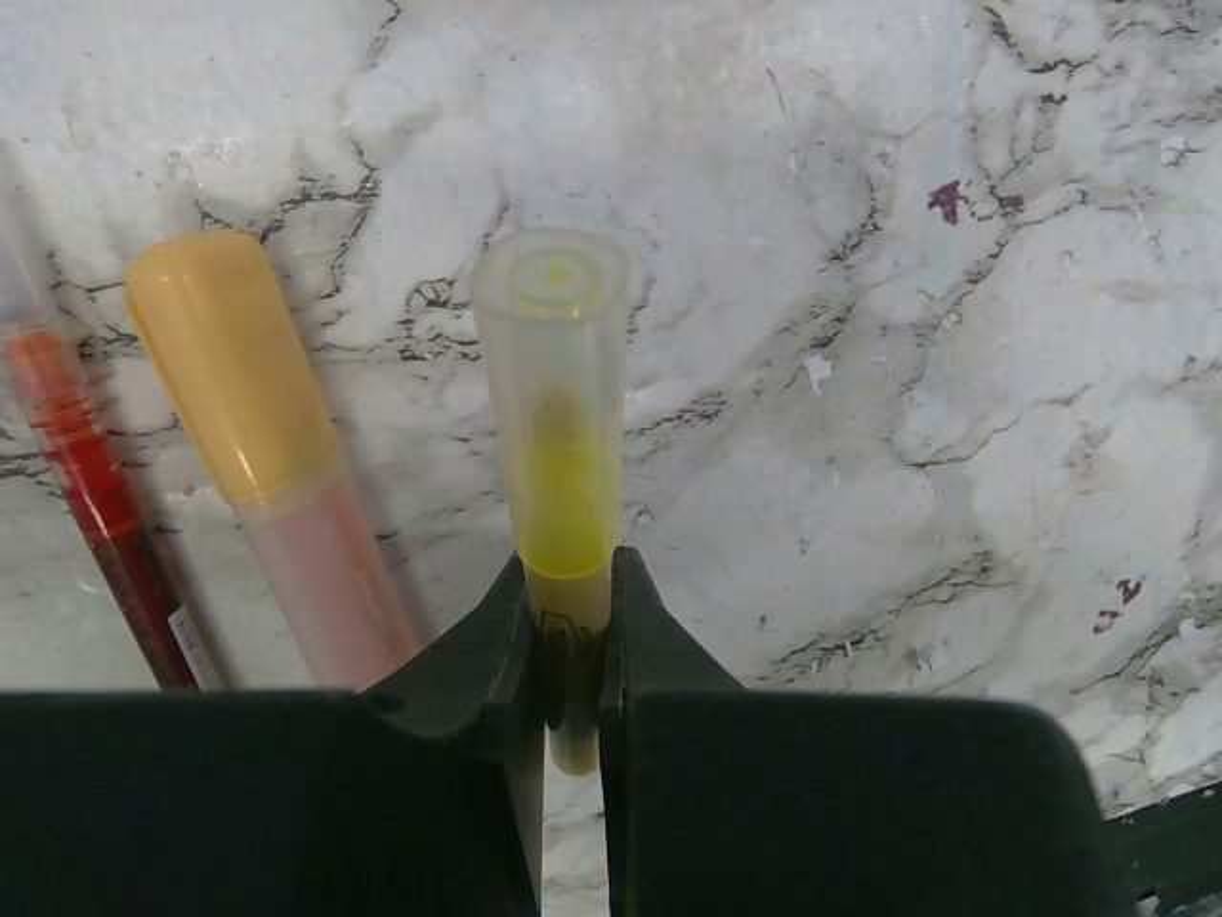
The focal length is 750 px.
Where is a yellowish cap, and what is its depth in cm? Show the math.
Location: (205, 304)
Endpoints: (180, 238), (281, 492)
Apparent span = √((281 - 180)² + (492 - 238)²) = 273 px
Physical span ≈ 4.2 cm
Depth = focal length · physical span / apparent span = 750 · 4.2 / 273 = 11.5 cm
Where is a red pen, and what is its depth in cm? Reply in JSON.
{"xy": [48, 381], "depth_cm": 12.0}
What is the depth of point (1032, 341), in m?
0.182
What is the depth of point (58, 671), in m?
0.144
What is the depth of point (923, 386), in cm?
17.7
